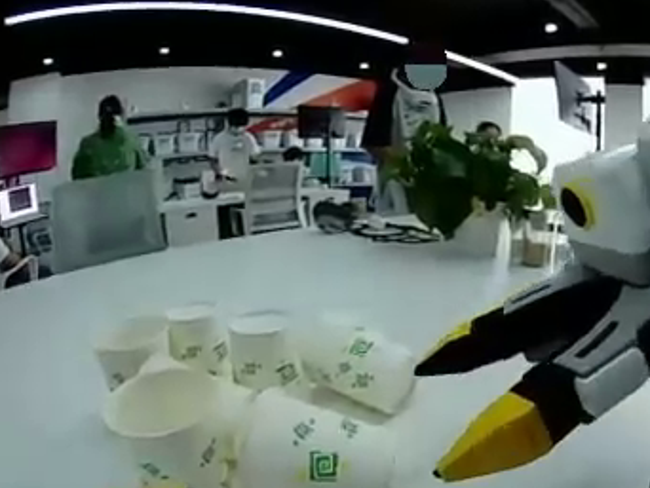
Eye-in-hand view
Query: Which of pixel (219, 187) and pixel (557, 255) is at the greater distance from the camera?
Result: Pixel (219, 187).
Query: Pixel (118, 137) is further than pixel (373, 266) by how much? Answer in cm.
Result: Approximately 136.1cm.
Query: what is distance of pixel (170, 435) to the camera
Answer in cm.
Result: Approximately 17.4cm.
Query: Tell me how far into the scene pixel (460, 169) sits, measured from the camera. Answer in cm.
Result: Approximately 74.8cm.
Query: Quick one: depth of pixel (316, 111)? Answer in cm.
Result: Approximately 416.1cm.
